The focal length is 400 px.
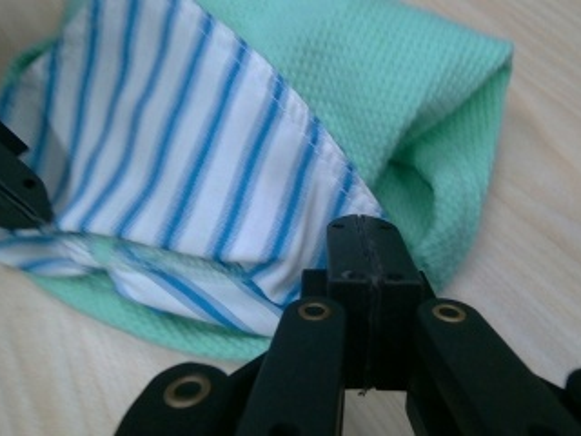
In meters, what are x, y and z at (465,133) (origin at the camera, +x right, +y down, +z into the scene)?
(0.054, -0.026, 0.118)

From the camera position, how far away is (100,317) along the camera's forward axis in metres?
0.126

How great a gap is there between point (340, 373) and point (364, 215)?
0.050 metres

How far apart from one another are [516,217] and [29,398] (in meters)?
0.158

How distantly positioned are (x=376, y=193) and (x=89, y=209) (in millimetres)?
95

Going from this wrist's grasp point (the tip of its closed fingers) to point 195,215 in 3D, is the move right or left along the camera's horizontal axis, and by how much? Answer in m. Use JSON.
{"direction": "left", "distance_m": 0.047}

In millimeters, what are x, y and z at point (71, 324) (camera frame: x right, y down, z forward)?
(-68, 33, 127)

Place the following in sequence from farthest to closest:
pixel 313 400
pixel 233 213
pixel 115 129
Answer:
pixel 115 129 → pixel 233 213 → pixel 313 400

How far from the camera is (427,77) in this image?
0.111m

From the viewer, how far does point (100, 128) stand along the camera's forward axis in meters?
0.147

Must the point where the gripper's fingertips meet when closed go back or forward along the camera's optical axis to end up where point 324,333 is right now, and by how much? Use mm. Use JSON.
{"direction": "back", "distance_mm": 50}

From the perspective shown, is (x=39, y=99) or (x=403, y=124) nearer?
(x=403, y=124)

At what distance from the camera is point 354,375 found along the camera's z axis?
7.5 cm

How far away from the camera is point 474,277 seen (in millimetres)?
117

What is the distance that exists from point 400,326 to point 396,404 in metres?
0.041

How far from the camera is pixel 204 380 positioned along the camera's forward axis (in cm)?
5.9

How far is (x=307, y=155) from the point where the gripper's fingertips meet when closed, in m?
0.028

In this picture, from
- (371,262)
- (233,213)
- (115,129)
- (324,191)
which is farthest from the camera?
(115,129)

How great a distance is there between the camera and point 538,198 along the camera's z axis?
0.125 metres

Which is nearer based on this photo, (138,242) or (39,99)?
(138,242)

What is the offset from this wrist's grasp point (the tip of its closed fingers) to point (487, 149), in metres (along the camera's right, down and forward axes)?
(0.043, -0.027, 0.004)

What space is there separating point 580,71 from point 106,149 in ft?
0.593

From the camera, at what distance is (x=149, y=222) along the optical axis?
12.9cm

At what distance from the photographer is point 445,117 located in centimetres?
12.1

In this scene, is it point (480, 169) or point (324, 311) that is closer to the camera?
point (324, 311)

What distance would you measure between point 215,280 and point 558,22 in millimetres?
172

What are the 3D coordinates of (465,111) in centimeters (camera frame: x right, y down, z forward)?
(5.4, -3.3, 11.8)
